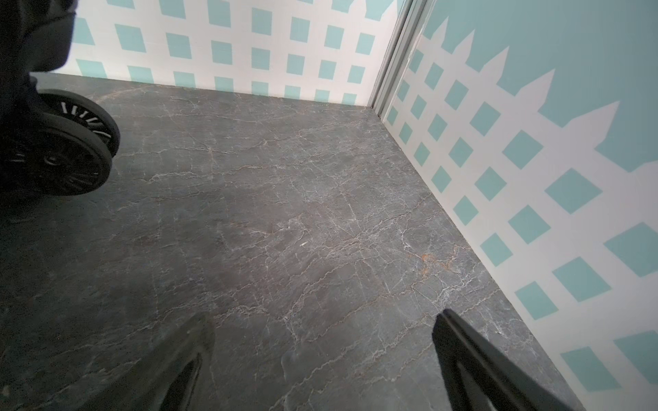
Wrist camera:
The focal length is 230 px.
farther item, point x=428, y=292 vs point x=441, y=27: Point x=441, y=27.
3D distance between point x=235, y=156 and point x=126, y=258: 0.15 meters.
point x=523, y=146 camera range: 0.26 meters.
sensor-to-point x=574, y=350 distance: 0.23 meters.
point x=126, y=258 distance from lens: 0.18 meters.
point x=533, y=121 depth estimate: 0.25 meters.
